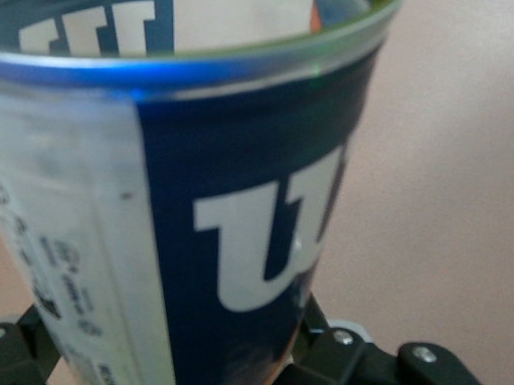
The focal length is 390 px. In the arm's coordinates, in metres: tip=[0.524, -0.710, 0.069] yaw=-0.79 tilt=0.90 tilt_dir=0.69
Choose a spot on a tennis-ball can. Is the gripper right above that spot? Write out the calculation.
Tennis-ball can: pixel (150, 115)
Spot straight below the gripper: (175, 358)
Offset right in the picture ≈ -0.010 m
Offset up in the picture ≈ -0.027 m (measured parallel to the ground, though from here the point appears above the landing spot)
Picture right, in the arm's axes = (cos(yaw), sin(yaw)) = (cos(-0.79), sin(-0.79)) = (0.704, -0.710)
Picture up, in the arm's axes = (-sin(yaw), cos(yaw)) = (0.710, 0.704)
Move = offset right * picture right + offset up * picture up = -0.010 * (0.704, -0.710) + (-0.027) * (0.710, 0.704) = (-0.026, -0.012) m
Goal = tip + move = (0.524, -0.710) + (-0.026, -0.012) = (0.498, -0.722) m
Length of the move = sqrt((-0.026)^2 + (-0.012)^2) = 0.029 m
Lined up (within 0.02 m)? 0.029 >= 0.02, so no
